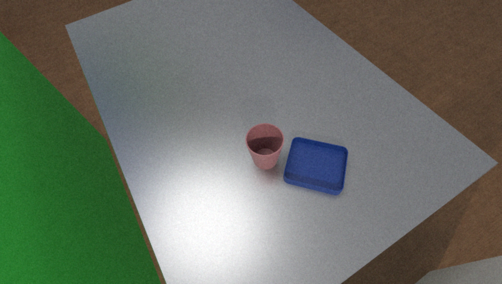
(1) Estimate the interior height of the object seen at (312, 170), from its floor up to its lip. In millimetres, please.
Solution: 20 millimeters.
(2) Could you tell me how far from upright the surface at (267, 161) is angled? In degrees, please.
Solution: 8°.
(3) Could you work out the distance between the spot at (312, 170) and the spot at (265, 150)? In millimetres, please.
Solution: 125 millimeters.
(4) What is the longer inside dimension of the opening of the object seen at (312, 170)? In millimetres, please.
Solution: 133 millimeters.
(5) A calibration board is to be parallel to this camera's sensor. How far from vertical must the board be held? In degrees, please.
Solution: 59°.
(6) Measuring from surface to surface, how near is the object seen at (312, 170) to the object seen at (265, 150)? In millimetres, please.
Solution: 21 millimeters.
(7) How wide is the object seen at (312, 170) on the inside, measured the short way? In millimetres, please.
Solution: 117 millimeters.
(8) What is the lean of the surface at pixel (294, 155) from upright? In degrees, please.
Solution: 90°.
